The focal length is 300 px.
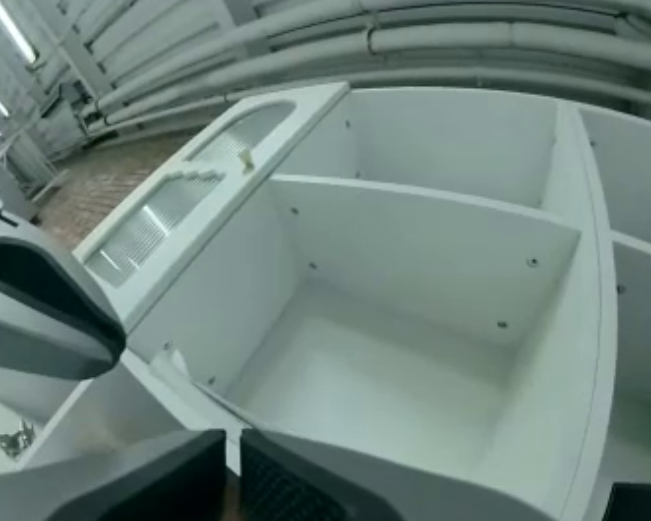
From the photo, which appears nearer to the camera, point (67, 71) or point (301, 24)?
point (301, 24)

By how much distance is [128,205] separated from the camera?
18.52 inches

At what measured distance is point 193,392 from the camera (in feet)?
0.73

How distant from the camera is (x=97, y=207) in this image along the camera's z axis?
1.37 metres

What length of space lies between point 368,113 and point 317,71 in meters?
0.84

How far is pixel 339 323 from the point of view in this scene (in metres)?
0.53

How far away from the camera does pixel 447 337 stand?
18.68 inches

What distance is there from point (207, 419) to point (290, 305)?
14.38 inches

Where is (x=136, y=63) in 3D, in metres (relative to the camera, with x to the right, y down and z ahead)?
(-1.477, -1.760, 1.980)

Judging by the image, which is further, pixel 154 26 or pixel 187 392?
pixel 154 26

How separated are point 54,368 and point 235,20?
1807mm

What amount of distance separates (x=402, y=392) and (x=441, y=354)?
0.279 feet

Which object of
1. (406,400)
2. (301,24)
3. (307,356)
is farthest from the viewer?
(301,24)

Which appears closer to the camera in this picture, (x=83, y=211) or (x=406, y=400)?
(x=406, y=400)

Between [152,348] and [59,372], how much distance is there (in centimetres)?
24.2

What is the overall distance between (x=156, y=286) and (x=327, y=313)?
0.32 metres

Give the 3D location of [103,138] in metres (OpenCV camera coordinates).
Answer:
(-2.376, -1.464, 2.620)

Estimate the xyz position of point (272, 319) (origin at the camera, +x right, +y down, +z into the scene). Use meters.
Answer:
(-0.093, 0.107, 0.528)

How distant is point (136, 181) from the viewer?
1.44m

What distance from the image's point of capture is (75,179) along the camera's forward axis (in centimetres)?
203.0

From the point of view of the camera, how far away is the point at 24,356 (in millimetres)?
78

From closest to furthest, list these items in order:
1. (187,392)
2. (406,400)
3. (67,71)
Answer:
(187,392)
(406,400)
(67,71)

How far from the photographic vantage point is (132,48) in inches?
73.00
